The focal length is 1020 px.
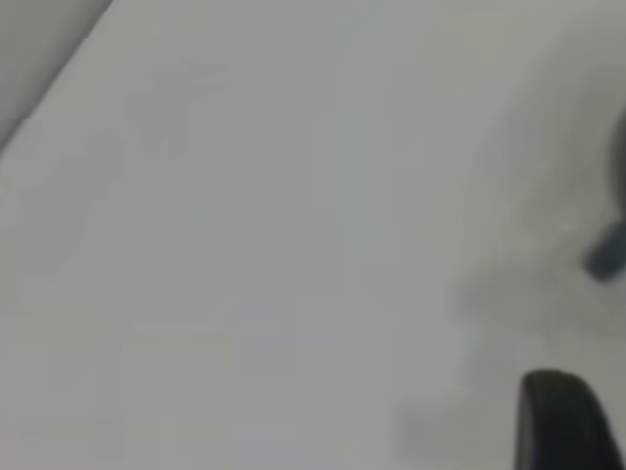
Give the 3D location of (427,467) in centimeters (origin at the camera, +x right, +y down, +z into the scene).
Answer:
(5.9, 11.9, 52.6)

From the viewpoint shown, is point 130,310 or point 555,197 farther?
point 130,310

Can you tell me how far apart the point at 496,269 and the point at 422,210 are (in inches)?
1.94

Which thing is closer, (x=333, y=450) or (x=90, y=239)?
(x=333, y=450)

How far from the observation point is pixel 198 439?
560 millimetres

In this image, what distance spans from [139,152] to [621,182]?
0.861ft

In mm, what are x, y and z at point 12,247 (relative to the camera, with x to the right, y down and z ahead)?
(-172, 7, 595)

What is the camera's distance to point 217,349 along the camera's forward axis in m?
0.559

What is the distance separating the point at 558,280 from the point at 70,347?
0.272 metres

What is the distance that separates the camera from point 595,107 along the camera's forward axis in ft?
1.670

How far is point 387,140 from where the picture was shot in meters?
0.538

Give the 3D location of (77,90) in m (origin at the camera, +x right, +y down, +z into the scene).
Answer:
(-0.134, -0.083, 0.588)

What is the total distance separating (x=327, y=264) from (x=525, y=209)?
4.27 inches

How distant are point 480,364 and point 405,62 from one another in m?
0.163

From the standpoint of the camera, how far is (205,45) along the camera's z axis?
0.568 m

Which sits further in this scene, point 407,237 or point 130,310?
point 130,310

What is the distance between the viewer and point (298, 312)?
54.8 cm

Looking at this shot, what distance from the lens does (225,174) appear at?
1.843 feet

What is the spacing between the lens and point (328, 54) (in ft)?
1.799

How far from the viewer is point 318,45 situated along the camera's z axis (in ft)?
1.804

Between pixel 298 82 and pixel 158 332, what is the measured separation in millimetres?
158
